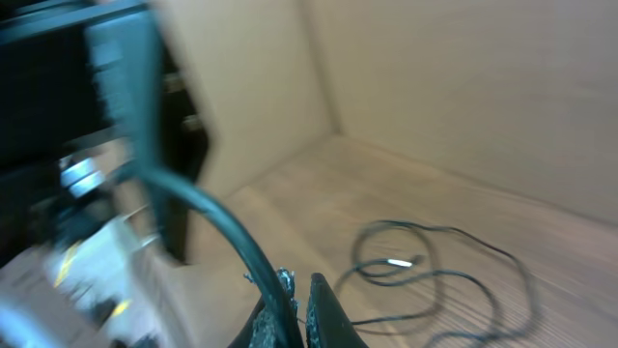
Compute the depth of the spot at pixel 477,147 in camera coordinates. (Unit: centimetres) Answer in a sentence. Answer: The spot at pixel 477,147 appears at a camera distance of 65.4 centimetres.
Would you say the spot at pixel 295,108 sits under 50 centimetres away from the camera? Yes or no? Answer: no
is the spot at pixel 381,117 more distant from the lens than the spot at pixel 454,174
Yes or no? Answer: yes
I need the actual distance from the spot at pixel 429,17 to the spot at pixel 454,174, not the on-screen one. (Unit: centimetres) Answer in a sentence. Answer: From the spot at pixel 429,17 to the spot at pixel 454,174 it is 35.6 centimetres.
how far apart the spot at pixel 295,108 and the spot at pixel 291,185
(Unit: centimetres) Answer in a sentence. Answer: Measured in 3D, the distance from the spot at pixel 295,108 to the spot at pixel 291,185 is 28.7 centimetres.
